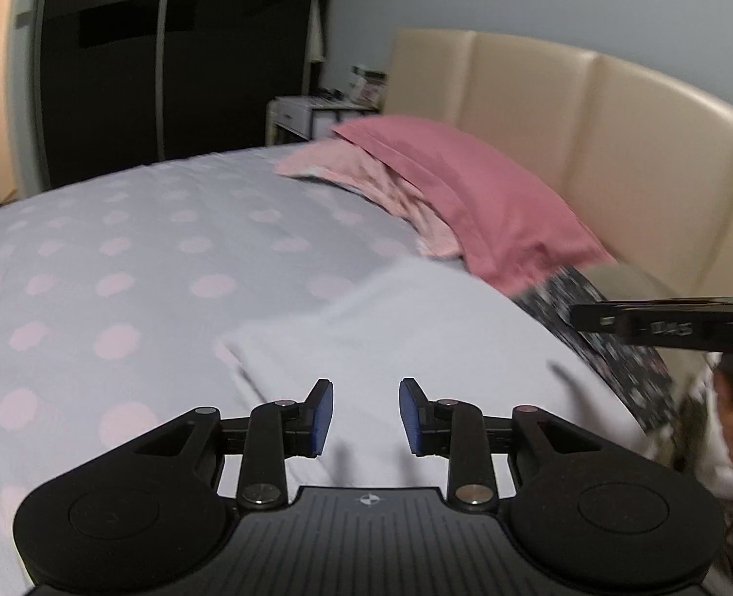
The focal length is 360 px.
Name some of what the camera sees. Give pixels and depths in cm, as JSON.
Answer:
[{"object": "pale white garment", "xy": [416, 336], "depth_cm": 29.9}, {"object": "nightstand", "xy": [307, 115], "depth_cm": 136.8}]

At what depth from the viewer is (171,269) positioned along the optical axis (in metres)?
0.541

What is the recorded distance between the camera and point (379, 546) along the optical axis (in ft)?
0.157

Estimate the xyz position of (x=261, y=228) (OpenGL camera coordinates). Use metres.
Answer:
(-0.209, 0.138, -0.686)

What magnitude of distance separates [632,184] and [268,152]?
112.7 cm

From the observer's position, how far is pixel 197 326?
44.2cm

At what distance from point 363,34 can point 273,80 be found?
610 mm

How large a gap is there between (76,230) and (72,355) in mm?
442

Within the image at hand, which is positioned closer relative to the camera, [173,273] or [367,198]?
[173,273]

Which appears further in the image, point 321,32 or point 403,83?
point 321,32

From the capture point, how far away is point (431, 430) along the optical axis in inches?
3.74

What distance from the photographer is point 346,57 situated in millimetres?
1660

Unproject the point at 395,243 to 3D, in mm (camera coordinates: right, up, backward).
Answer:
(56, 106, -695)

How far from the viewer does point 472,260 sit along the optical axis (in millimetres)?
625

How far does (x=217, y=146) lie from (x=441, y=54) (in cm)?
139.8

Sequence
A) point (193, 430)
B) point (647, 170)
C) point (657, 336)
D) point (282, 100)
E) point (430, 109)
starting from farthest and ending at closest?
point (282, 100) > point (430, 109) > point (647, 170) > point (657, 336) > point (193, 430)

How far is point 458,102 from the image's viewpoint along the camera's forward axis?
1066 mm

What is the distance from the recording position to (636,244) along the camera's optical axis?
0.685m
